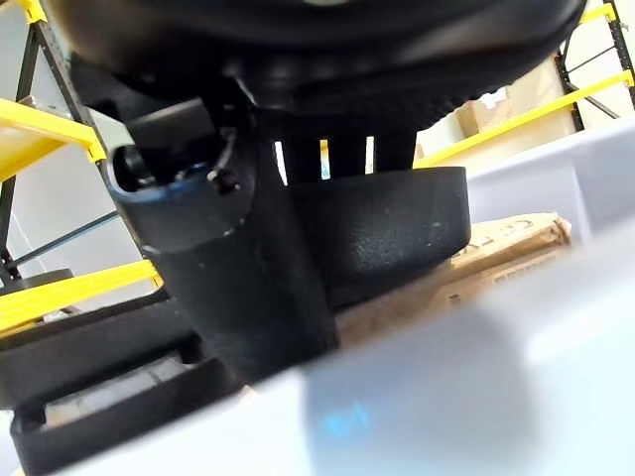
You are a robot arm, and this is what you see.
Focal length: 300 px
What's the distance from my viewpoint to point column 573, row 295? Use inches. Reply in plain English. 3.1 inches.
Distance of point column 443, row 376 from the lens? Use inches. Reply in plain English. Approximately 2.7 inches.
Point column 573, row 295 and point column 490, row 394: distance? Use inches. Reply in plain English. 1.5 inches or so.
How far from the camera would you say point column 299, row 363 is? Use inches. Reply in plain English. Looks like 2.8 inches.
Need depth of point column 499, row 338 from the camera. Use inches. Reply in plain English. About 2.9 inches.
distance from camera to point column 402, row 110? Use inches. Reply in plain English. Estimated at 2.4 inches.
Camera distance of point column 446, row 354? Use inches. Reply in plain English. Its depth is about 2.9 inches.
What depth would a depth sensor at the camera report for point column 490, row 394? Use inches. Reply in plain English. Maybe 2.5 inches.
